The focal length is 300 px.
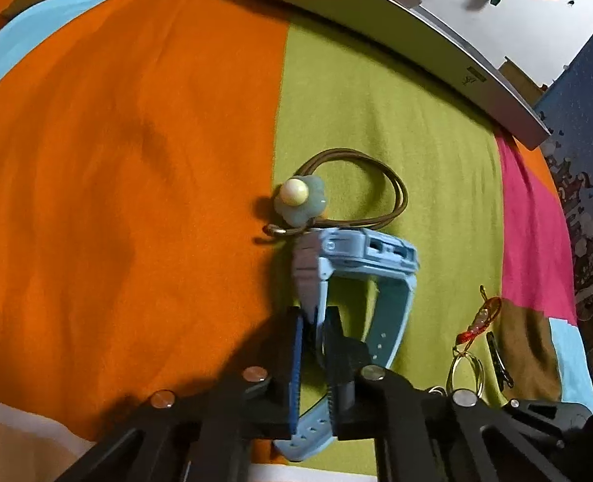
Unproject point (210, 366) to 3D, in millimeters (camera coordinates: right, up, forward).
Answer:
(-31, -45, 98)

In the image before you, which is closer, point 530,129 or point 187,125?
point 187,125

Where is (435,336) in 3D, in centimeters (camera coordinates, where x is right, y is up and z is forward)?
(9.0, -6.2, 17.3)

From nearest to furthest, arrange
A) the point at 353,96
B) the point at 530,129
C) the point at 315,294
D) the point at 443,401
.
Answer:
the point at 443,401 → the point at 315,294 → the point at 353,96 → the point at 530,129

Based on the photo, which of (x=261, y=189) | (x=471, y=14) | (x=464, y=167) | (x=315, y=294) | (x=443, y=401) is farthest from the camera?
(x=471, y=14)

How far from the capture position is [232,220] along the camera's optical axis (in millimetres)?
118

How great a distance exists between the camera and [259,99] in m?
0.134

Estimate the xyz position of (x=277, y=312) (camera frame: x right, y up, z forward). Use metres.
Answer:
(-0.008, -0.029, 0.119)

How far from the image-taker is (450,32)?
0.346m

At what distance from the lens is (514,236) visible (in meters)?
0.230

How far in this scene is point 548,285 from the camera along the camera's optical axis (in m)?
0.255

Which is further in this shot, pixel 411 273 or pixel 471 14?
pixel 471 14

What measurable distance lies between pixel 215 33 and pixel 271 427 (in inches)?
6.95

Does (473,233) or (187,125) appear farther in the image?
(473,233)

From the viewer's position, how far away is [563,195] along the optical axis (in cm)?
72.7

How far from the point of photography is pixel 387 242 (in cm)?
10.8

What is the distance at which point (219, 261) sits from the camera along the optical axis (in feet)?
0.368

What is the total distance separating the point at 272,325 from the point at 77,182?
99 mm

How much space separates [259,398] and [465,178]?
0.683ft

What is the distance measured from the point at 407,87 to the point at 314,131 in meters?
0.094

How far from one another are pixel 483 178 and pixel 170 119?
0.231 metres

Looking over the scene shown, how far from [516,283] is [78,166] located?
1.109 ft
